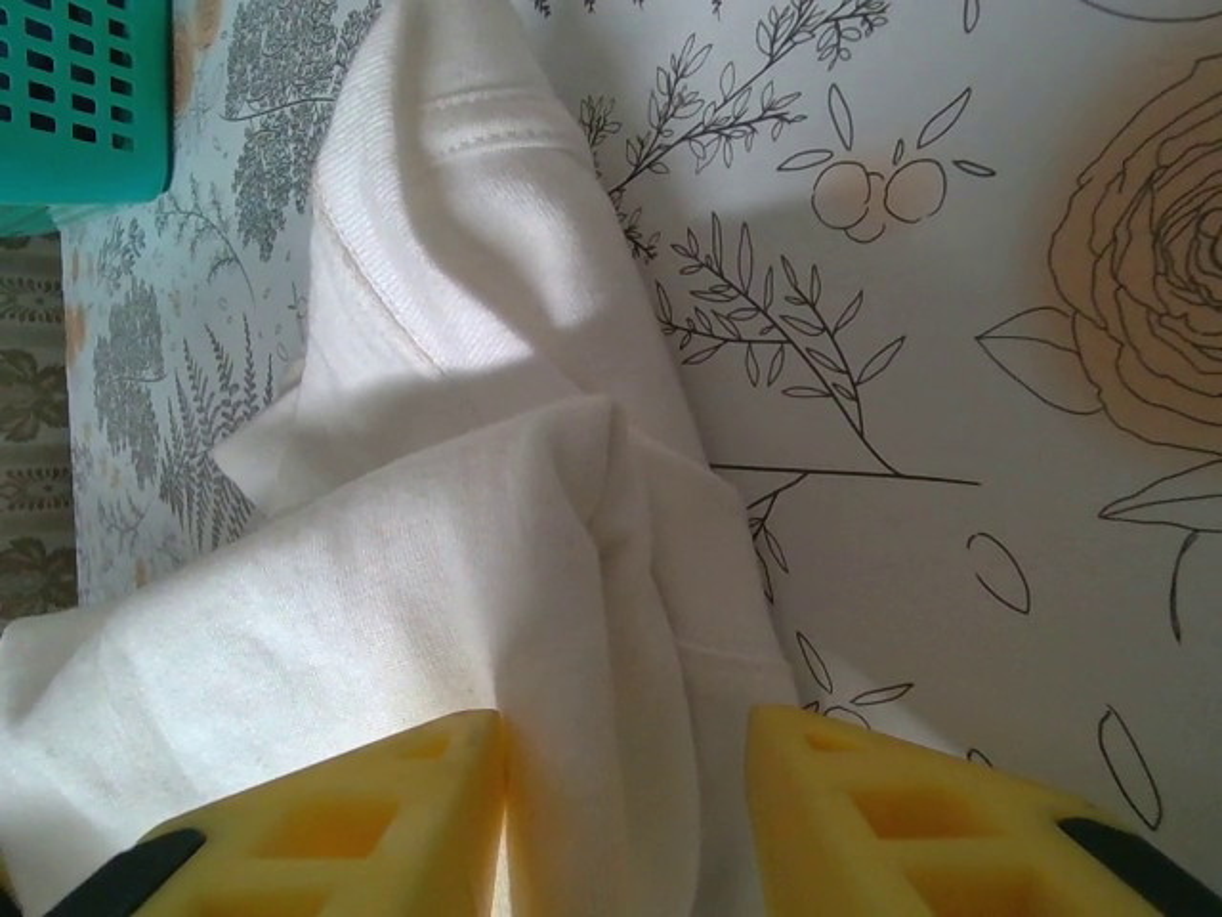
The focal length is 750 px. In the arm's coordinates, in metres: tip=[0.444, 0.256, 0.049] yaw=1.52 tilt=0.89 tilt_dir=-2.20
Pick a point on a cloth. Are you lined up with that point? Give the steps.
Cloth: at (503, 530)
Going straight down, the gripper lands at: (626, 742)
Error right in the picture ~ -0.014 m
Error up in the picture ~ 0.026 m
Picture right, in the arm's axes = (cos(yaw), sin(yaw)) = (cos(1.52), sin(1.52)) = (0.051, 0.999)
Picture up, in the arm's axes = (-sin(yaw), cos(yaw)) = (-0.999, 0.051)
Move = error right * picture right + error up * picture up = -0.014 * (0.051, 0.999) + 0.026 * (-0.999, 0.051) = (-0.027, -0.013) m
Goal = tip + move = (0.444, 0.256) + (-0.027, -0.013) = (0.417, 0.243) m
Length of the move = sqrt((-0.027)**2 + (-0.013)**2) = 0.030 m
Lined up (within 0.02 m)? 0.030 >= 0.02, so no
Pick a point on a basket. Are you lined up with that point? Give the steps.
Basket: at (86, 119)
Going straight down, the gripper lands at: (626, 742)
Error right in the picture ~ -0.277 m
Error up in the picture ~ 0.168 m
Picture right, in the arm's axes = (cos(yaw), sin(yaw)) = (cos(1.52), sin(1.52)) = (0.051, 0.999)
Picture up, in the arm's axes = (-sin(yaw), cos(yaw)) = (-0.999, 0.051)
Move = error right * picture right + error up * picture up = -0.277 * (0.051, 0.999) + 0.168 * (-0.999, 0.051) = (-0.182, -0.268) m
Goal = tip + move = (0.444, 0.256) + (-0.182, -0.268) = (0.262, -0.012) m
Length of the move = sqrt((-0.182)**2 + (-0.268)**2) = 0.324 m
Lined up (within 0.02 m)? 0.324 >= 0.02, so no
